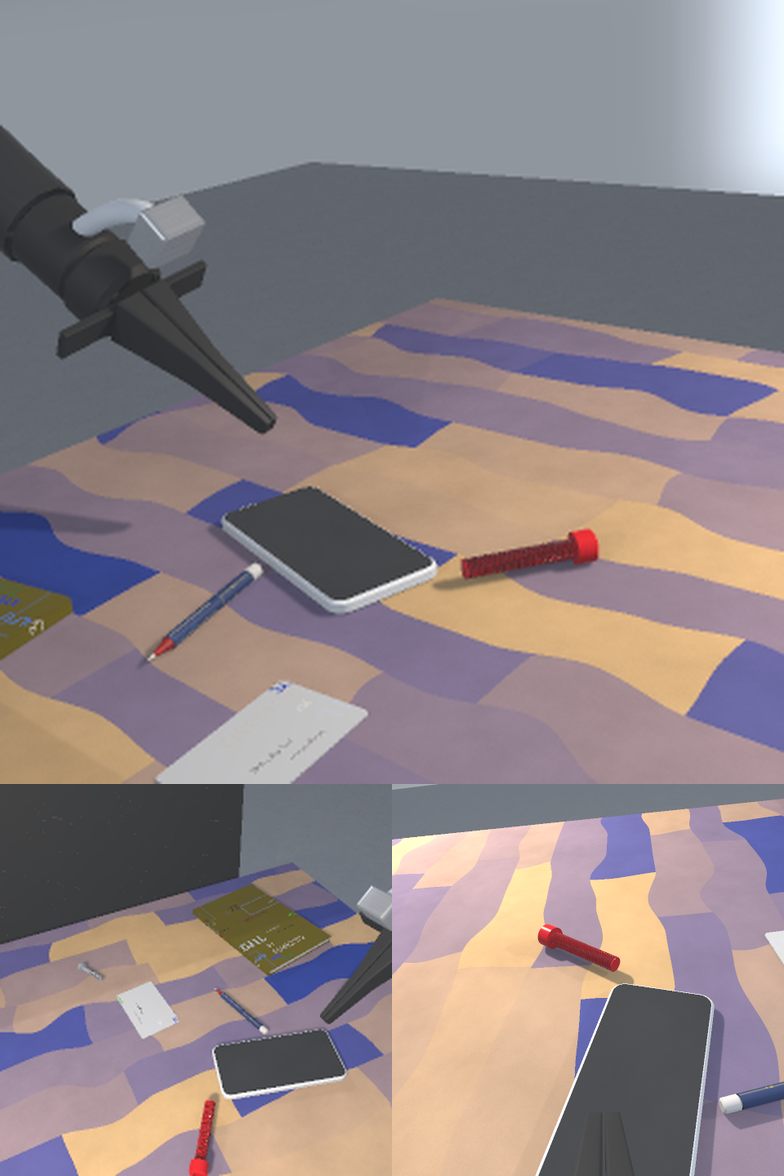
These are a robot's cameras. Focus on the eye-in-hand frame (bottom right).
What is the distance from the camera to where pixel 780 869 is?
318 mm

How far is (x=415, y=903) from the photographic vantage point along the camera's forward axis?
0.380 m

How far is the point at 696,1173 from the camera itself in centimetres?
14.9

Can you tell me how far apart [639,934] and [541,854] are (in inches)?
8.50

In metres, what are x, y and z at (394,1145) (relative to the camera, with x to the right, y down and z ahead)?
(-0.104, 0.089, 0.184)

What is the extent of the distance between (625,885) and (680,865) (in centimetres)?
6.8

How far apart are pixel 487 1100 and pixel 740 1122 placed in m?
0.138

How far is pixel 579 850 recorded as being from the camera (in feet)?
1.368

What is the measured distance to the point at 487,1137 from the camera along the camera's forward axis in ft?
0.585

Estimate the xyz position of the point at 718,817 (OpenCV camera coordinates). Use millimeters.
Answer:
(176, -219, 430)

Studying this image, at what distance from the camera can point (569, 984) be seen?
0.250 m

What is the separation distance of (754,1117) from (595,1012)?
0.371 feet

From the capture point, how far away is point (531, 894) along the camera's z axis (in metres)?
0.355

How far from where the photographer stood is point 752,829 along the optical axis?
390 mm

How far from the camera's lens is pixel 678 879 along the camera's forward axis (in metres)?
0.334

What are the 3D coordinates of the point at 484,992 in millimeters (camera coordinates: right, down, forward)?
(-79, 10, 258)

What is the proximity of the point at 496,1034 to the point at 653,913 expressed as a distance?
0.171 meters
